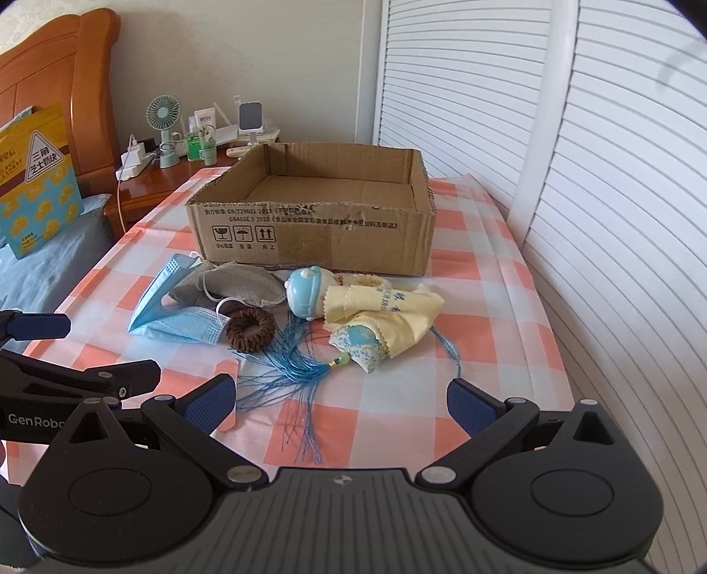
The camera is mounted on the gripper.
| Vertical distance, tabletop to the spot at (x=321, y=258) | 0.018 m |
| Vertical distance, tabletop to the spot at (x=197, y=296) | 0.016 m |
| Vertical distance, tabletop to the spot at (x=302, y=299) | 0.028 m |
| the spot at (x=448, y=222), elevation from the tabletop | 0.000 m |
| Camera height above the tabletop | 0.211 m |
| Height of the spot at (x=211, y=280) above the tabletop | 0.026 m |
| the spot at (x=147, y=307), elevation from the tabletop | 0.035 m |
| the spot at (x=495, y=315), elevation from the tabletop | 0.000 m |
